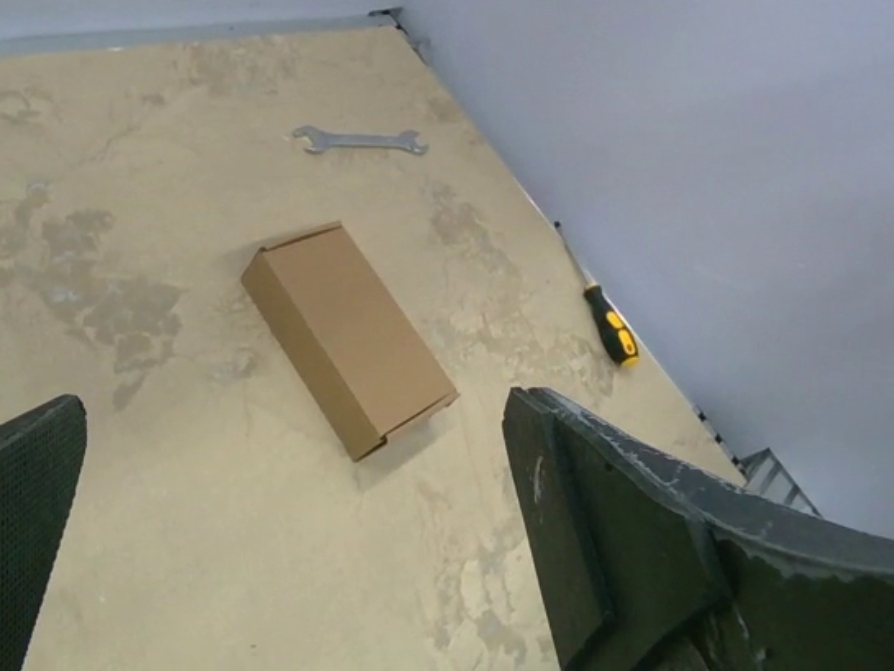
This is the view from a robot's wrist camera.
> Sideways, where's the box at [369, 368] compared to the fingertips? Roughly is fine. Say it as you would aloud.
Three centimetres to the right
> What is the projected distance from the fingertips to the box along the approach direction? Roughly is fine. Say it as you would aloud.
Twenty-four centimetres
